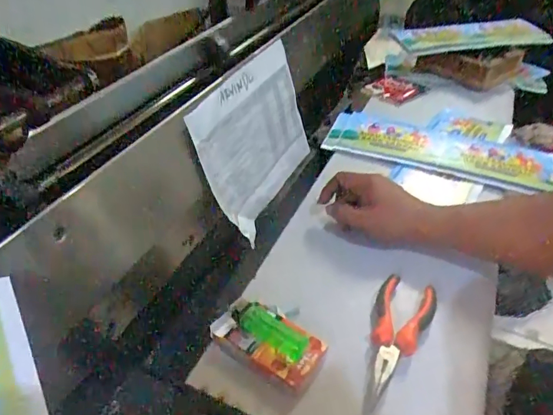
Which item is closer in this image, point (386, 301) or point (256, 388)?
point (256, 388)

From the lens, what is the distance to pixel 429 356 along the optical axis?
43.4 centimetres

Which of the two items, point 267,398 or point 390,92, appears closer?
point 267,398

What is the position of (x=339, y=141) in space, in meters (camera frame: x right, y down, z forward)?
(0.100, -0.106, 0.721)

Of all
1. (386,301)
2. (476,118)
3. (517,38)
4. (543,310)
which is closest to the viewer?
(386,301)

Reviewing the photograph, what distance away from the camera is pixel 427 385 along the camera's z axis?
416 millimetres

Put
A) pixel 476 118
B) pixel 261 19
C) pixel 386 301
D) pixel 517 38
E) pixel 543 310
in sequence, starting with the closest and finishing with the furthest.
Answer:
pixel 386 301 → pixel 261 19 → pixel 476 118 → pixel 517 38 → pixel 543 310

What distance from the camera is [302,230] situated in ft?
1.861

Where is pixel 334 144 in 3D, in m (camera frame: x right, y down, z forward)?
(0.092, -0.100, 0.718)

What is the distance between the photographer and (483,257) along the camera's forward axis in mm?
515

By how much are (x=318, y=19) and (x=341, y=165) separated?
0.408m

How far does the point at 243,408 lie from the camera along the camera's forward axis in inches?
15.13

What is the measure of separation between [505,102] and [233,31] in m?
0.541

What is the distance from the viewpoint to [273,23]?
0.807 meters

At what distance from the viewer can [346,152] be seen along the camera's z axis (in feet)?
2.295

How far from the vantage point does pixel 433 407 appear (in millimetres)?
399

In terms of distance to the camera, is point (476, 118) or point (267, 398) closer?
point (267, 398)

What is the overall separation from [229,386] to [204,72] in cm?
45.0

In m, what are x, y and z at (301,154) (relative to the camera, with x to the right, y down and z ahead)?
(0.045, -0.097, 0.818)

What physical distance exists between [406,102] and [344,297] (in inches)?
19.45

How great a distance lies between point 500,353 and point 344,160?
327mm

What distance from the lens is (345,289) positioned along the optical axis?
0.501 metres

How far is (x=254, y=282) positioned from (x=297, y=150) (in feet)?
1.186
